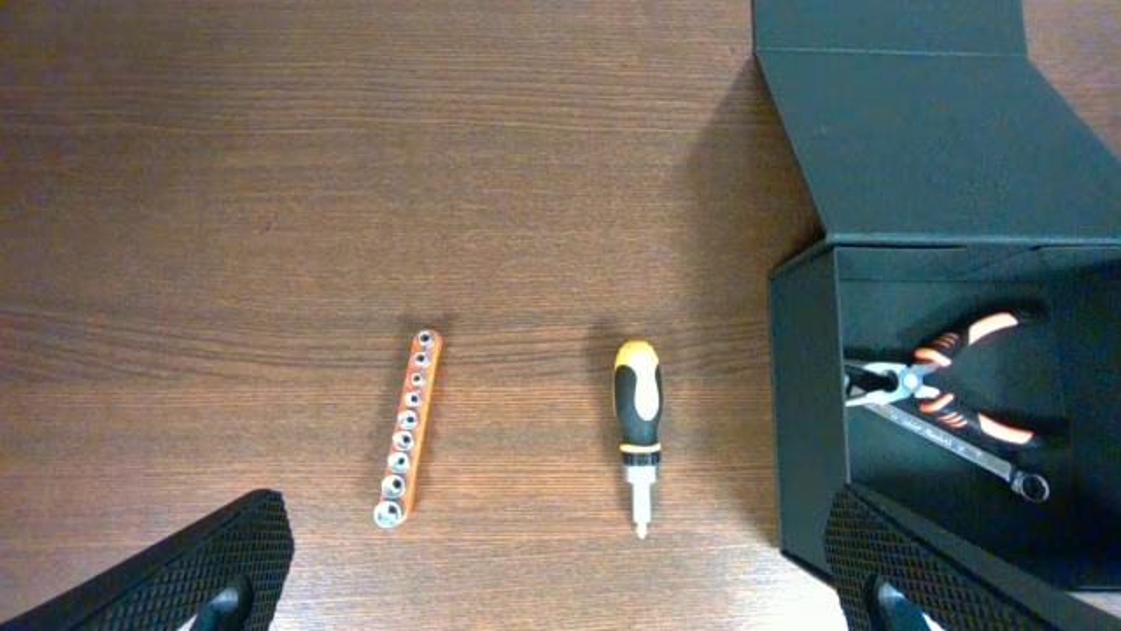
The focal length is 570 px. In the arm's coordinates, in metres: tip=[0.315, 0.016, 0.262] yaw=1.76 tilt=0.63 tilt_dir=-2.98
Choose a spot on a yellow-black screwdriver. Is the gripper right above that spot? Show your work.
Yellow-black screwdriver: pixel (636, 360)
Going straight down, the gripper lands at: (550, 441)
Gap right in the picture ~ 0.051 m
Gap up in the picture ~ 0.049 m
Picture right, in the arm's axes = (cos(yaw), sin(yaw)) = (cos(1.76), sin(1.76)) = (-0.188, 0.982)
Picture up, in the arm's axes = (-sin(yaw), cos(yaw)) = (-0.982, -0.188)
Move = gap right * picture right + gap up * picture up = 0.051 * (-0.188, 0.982) + 0.049 * (-0.982, -0.188) = (-0.058, 0.041) m
Target = tip + move = (0.315, 0.016) + (-0.058, 0.041) = (0.257, 0.057) m
Length of the move = sqrt((-0.058)**2 + 0.041**2) = 0.071 m
Lined up (within 0.02 m)? 0.071 >= 0.02, so no
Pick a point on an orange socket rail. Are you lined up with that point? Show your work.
Orange socket rail: pixel (403, 463)
Going straight down, the gripper lands at: (550, 441)
Gap right in the picture ~ -0.089 m
Gap up in the picture ~ -0.013 m
Picture right, in the arm's axes = (cos(yaw), sin(yaw)) = (cos(1.76), sin(1.76)) = (-0.188, 0.982)
Picture up, in the arm's axes = (-sin(yaw), cos(yaw)) = (-0.982, -0.188)
Move = gap right * picture right + gap up * picture up = -0.089 * (-0.188, 0.982) + (-0.013) * (-0.982, -0.188) = (0.029, -0.085) m
Target = tip + move = (0.315, 0.016) + (0.029, -0.085) = (0.344, -0.069) m
Length of the move = sqrt(0.029**2 + (-0.085)**2) = 0.090 m
Lined up (within 0.02 m)? 0.090 >= 0.02, so no
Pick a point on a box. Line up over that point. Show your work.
Box: pixel (964, 176)
Going straight down, the gripper lands at: (550, 441)
Gap right in the picture ~ 0.243 m
Gap up in the picture ~ 0.159 m
Picture right, in the arm's axes = (cos(yaw), sin(yaw)) = (cos(1.76), sin(1.76)) = (-0.188, 0.982)
Picture up, in the arm's axes = (-sin(yaw), cos(yaw)) = (-0.982, -0.188)
Move = gap right * picture right + gap up * picture up = 0.243 * (-0.188, 0.982) + 0.159 * (-0.982, -0.188) = (-0.202, 0.209) m
Target = tip + move = (0.315, 0.016) + (-0.202, 0.209) = (0.113, 0.225) m
Length of the move = sqrt((-0.202)**2 + 0.209**2) = 0.291 m
Lined up before the move (within 0.02 m)? 0.291 >= 0.02, so no
